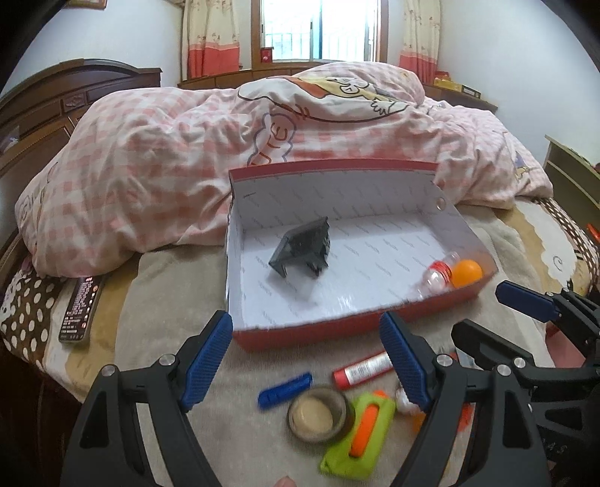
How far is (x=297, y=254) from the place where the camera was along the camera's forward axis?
0.22 metres

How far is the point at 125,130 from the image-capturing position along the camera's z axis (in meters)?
0.20

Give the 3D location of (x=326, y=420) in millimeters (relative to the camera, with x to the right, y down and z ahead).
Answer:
(15, 118, 128)

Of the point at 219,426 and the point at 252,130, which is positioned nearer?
the point at 219,426

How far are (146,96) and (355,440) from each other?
502mm

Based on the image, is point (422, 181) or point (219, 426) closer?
point (219, 426)

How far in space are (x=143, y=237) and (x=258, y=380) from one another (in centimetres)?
24.5

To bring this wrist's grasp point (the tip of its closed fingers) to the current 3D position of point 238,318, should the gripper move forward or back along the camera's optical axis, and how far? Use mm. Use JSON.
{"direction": "forward", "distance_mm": 61}

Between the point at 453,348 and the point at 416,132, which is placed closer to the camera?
the point at 453,348

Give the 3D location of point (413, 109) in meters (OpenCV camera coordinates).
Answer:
(0.174, -0.228, 0.288)

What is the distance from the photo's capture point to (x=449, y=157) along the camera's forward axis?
0.29 metres

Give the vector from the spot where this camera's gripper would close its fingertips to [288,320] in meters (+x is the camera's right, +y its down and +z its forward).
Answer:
(-0.016, 0.031, 0.081)

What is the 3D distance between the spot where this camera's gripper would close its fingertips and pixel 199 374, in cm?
7.2

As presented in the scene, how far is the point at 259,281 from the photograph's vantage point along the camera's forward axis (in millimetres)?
243

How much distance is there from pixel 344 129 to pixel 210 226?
233 mm

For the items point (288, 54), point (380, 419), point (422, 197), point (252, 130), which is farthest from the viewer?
point (288, 54)

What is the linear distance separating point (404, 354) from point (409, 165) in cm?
25.7

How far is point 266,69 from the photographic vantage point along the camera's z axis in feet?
6.05

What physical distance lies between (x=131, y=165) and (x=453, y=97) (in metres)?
2.69

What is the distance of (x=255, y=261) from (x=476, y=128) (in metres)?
0.57

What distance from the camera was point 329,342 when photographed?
0.648 ft

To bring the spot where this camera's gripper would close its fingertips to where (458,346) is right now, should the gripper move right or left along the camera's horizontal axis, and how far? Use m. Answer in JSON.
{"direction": "right", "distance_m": 0.088}

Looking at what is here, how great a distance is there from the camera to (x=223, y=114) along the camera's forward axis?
292mm

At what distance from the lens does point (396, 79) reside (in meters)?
0.50

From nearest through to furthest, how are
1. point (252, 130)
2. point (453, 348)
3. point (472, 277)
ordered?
point (453, 348) → point (472, 277) → point (252, 130)

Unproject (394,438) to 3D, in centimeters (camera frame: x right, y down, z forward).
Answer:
(7.1, 14.9, 12.7)

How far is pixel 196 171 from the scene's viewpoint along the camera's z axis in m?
0.25
